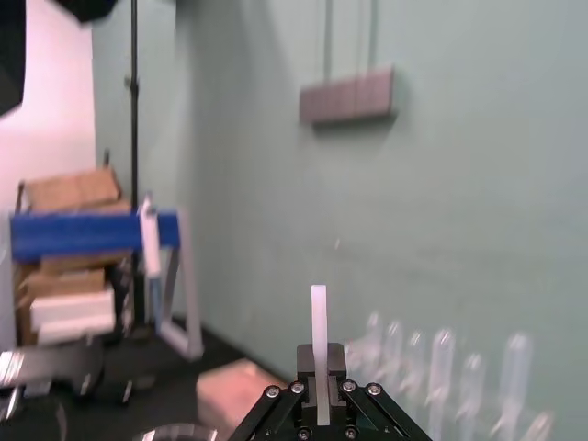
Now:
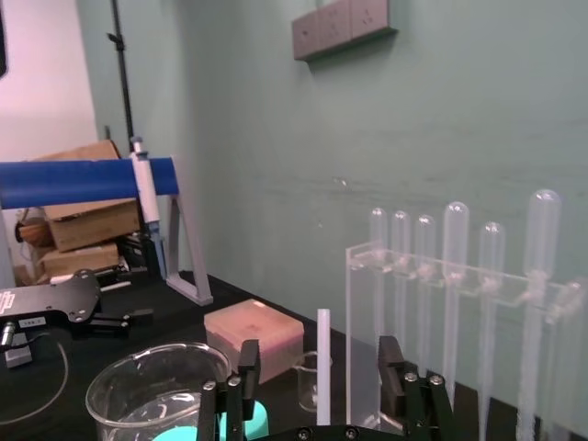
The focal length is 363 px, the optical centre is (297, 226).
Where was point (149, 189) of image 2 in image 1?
[153, 246]
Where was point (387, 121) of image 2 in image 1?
[382, 193]
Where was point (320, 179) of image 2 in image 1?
[315, 237]
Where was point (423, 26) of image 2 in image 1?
[420, 114]
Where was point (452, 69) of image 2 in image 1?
[445, 156]
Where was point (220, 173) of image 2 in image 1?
[216, 215]
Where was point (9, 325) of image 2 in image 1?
[16, 391]
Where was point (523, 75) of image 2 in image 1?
[507, 173]
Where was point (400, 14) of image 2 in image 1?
[400, 101]
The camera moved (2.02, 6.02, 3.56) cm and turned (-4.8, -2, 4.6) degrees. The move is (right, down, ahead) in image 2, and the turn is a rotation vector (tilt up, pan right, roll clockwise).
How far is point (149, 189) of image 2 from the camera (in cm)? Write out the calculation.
Match in image 1: (153, 246)
Lens distortion: small
With the camera's turn undone = (153, 246) rotated by (4.8, 2, -4.6) degrees = (169, 226)
Parallax in y = 226 − 189 = 37 px
Pixels from centre = 226 − 226 = 0 px
Depth = (focal length × move down − pixels from centre × move ahead) ÷ parallax = (363 × 6.02 − 0 × 3.56) ÷ 37 = (2185.26 − 0) ÷ 37 = 2185.26 ÷ 37 = 59.1 cm
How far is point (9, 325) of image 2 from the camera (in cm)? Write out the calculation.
Match in image 1: (16, 391)
Lens distortion: small
With the camera's turn undone = (16, 391) rotated by (4.8, 2, -4.6) degrees = (57, 372)
Parallax in x = 57 − 9 = 48 px
Pixels from centre = 57 − 297 = -240 px
Depth = (focal length × move right − pixels from centre × move ahead) ÷ parallax = (363 × 2.02 − (-240) × 3.56) ÷ 48 = (733.26 − (-854.4)) ÷ 48 = 1587.66 ÷ 48 = 33.1 cm
